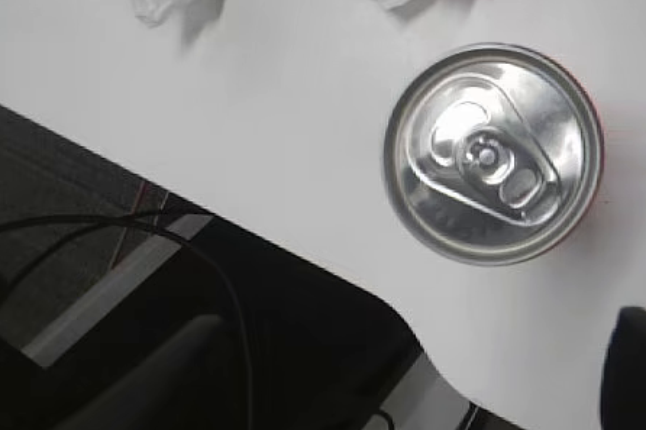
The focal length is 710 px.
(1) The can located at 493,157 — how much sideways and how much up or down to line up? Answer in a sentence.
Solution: Depth aside, aligning with the can located at 493,157 needs a move of 1.9 centimeters to the right and 1.7 centimeters up.
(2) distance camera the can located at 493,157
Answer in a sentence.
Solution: The can located at 493,157 has a depth from the camera of 17.2 centimeters.
